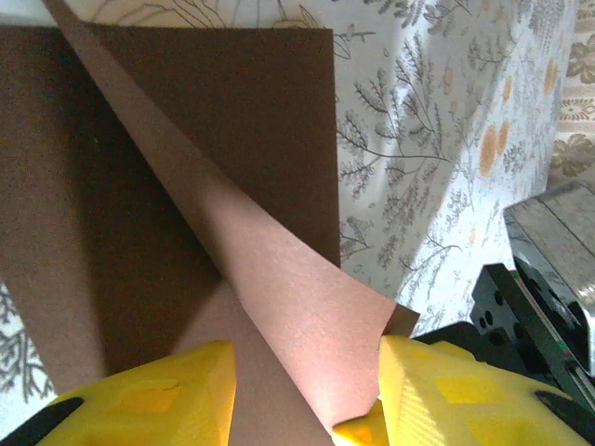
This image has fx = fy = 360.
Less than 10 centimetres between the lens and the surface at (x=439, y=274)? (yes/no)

no

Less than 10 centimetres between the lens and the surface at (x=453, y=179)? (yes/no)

no

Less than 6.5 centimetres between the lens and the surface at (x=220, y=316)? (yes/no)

no

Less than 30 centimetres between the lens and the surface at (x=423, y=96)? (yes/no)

yes

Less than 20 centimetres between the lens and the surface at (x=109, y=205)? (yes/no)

yes

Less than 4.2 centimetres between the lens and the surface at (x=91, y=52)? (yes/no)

no

